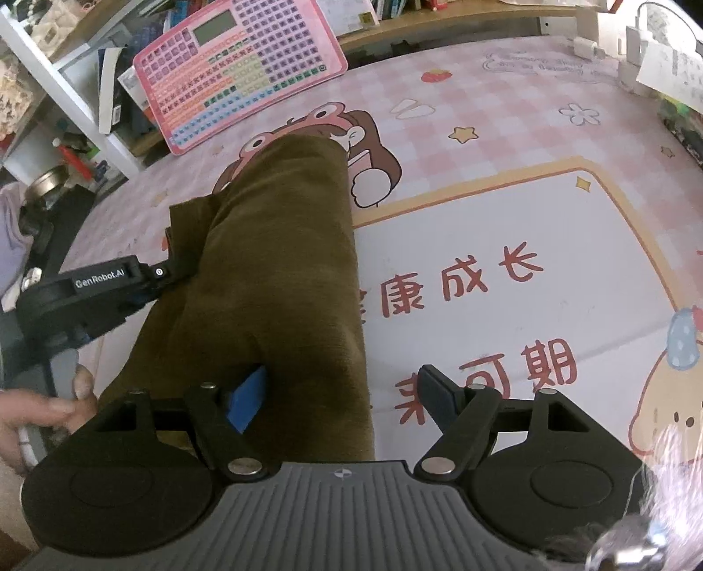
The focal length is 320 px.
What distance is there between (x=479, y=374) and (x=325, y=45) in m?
0.457

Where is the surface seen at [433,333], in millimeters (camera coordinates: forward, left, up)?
(173, -51, -22)

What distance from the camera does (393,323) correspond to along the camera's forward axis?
0.607 feet

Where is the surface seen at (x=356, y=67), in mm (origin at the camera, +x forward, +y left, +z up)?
(397, -24, 327)

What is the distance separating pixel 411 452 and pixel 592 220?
181 millimetres

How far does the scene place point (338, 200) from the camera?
0.580ft

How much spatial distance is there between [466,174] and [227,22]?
16.96 inches

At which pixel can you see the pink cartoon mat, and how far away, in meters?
(505, 145), 0.221 meters

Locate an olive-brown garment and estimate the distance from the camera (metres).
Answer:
(281, 264), 0.145 metres

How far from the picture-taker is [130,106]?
1.548ft

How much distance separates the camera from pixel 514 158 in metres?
0.212

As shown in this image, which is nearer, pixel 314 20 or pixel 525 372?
pixel 525 372

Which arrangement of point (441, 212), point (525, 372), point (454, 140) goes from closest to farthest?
point (525, 372) < point (441, 212) < point (454, 140)

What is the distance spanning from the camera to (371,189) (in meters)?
0.247

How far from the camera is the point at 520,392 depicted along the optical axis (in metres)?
0.139

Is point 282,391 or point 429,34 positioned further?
point 429,34

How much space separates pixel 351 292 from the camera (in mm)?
145

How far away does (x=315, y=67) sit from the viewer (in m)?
0.388

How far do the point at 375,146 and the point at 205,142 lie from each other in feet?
1.033
